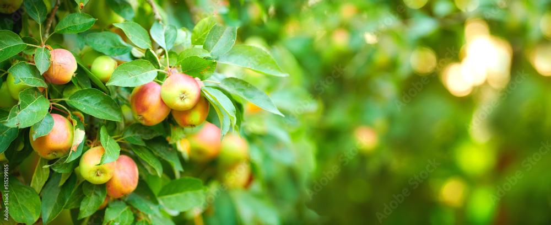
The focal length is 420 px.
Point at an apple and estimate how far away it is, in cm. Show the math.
Pixel: (149, 104)
Edge pixels: (141, 85), (156, 124)
Size in the image = sqrt((156 - 141)^2 + (124 - 85)^2) = 42 px
Real size: about 6.0 cm
Distance = focal length * real size / size in the image = 420 * 6.0 / 42 = 60.0 cm
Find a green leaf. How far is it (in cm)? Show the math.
Pixel: (252, 60)
Edge pixels: (220, 55), (288, 74)
Size in the image = sqrt((288 - 220)^2 + (74 - 55)^2) = 71 px
Real size: about 11.0 cm
Distance = focal length * real size / size in the image = 420 * 11.0 / 71 = 65.1 cm
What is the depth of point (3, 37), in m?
0.556
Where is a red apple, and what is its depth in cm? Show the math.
Pixel: (123, 178)
Edge pixels: (115, 198), (130, 157)
Size in the image = sqrt((130 - 115)^2 + (198 - 157)^2) = 44 px
Real size: about 6.3 cm
Distance = focal length * real size / size in the image = 420 * 6.3 / 44 = 60.1 cm
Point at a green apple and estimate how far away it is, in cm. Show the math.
Pixel: (181, 91)
Edge pixels: (161, 88), (200, 95)
Size in the image = sqrt((200 - 161)^2 + (95 - 88)^2) = 40 px
Real size: about 5.6 cm
Distance = focal length * real size / size in the image = 420 * 5.6 / 40 = 58.8 cm
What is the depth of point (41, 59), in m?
0.555
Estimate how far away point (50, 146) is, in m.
0.571
